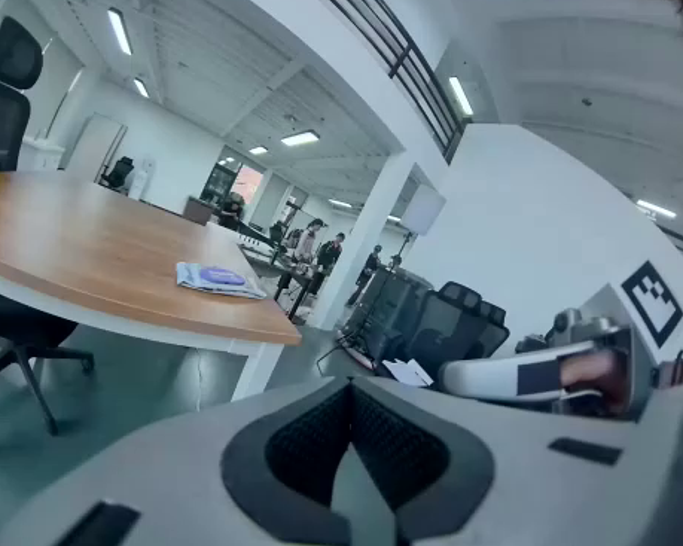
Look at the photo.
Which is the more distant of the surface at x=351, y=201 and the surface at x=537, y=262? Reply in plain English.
That's the surface at x=351, y=201.
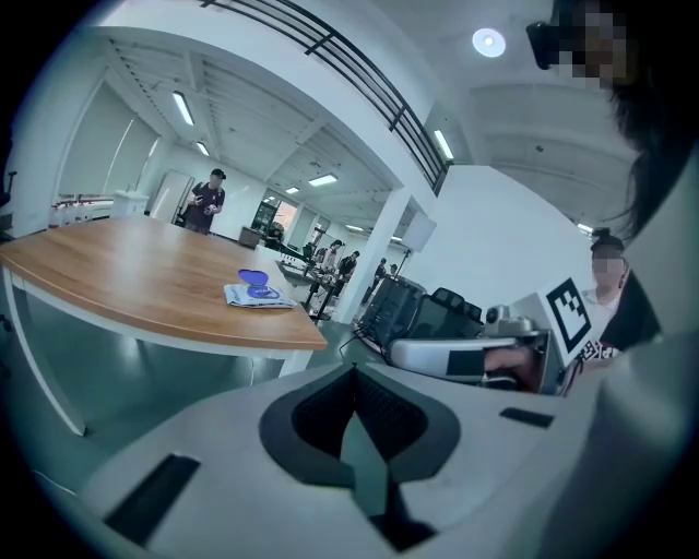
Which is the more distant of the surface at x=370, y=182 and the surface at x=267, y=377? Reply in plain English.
That's the surface at x=370, y=182.
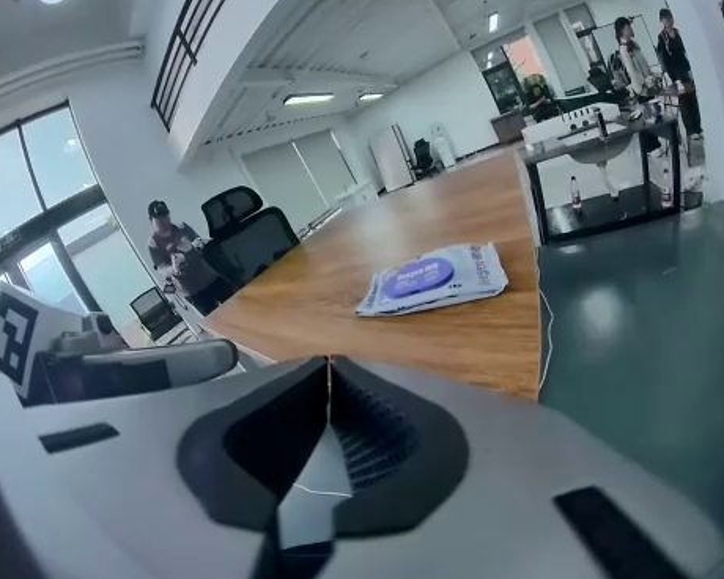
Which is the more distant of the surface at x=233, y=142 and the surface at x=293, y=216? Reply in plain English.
That's the surface at x=293, y=216.
